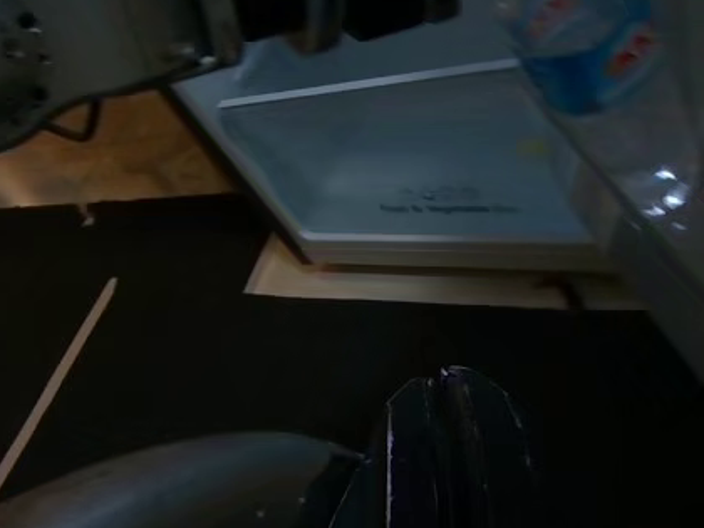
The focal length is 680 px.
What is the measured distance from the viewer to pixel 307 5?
233 mm

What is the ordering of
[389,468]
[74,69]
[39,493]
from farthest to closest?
[39,493] → [74,69] → [389,468]

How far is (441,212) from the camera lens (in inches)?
28.29

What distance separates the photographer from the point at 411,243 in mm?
786

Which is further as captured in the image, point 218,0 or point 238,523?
point 238,523

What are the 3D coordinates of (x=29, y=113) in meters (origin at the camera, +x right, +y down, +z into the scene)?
(-0.101, -0.047, 0.219)

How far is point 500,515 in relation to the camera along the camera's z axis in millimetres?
71

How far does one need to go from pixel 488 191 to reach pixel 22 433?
73.1 cm

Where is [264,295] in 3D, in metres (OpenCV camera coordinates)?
(-0.117, 0.043, 0.915)

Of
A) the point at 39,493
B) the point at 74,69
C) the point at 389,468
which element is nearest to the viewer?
the point at 389,468

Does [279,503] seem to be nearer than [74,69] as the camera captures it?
No

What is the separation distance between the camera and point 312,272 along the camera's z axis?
0.900 m

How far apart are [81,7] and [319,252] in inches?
25.79

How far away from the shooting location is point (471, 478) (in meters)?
0.076

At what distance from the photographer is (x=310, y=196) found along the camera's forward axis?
31.45 inches

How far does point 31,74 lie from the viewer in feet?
0.700

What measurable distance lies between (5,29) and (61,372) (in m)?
0.883

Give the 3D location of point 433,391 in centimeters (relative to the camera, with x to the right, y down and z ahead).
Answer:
(1.1, 1.7, 9.3)

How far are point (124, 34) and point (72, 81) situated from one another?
22 millimetres

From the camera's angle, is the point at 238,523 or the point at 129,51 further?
the point at 238,523

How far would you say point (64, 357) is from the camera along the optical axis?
3.304ft

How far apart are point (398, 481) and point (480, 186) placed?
0.602 m
